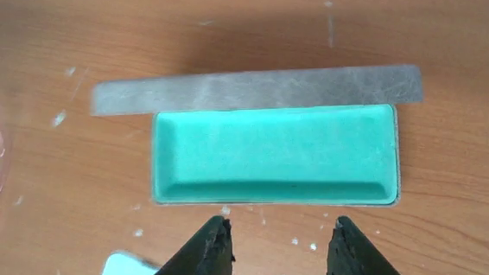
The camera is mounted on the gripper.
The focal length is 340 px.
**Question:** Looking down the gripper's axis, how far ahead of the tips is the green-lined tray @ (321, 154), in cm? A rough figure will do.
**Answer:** 12 cm

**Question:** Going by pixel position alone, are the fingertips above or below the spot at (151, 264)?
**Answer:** Above

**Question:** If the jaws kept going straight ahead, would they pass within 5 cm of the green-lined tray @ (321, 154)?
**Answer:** No

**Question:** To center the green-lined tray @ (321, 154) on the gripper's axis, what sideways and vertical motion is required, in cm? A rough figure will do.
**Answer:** Right by 3 cm, down by 6 cm

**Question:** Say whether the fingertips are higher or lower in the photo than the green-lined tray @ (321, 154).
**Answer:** Lower

